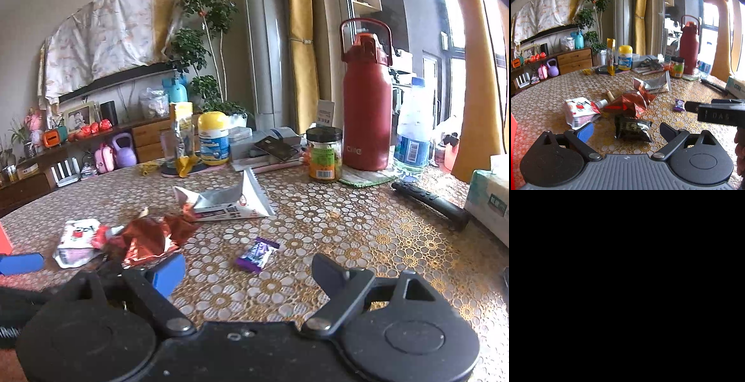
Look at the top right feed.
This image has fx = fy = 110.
point-to-point distance the black snack packet located at (633, 128)–the crumpled red foil bag located at (629, 103): 0.056 m.
the black snack packet located at (633, 128) grasp width: 0.037 m.
farther target (the crumpled red foil bag located at (629, 103), the small purple candy located at (679, 105)): The small purple candy.
the black snack packet located at (633, 128) actual length: 0.056 m.
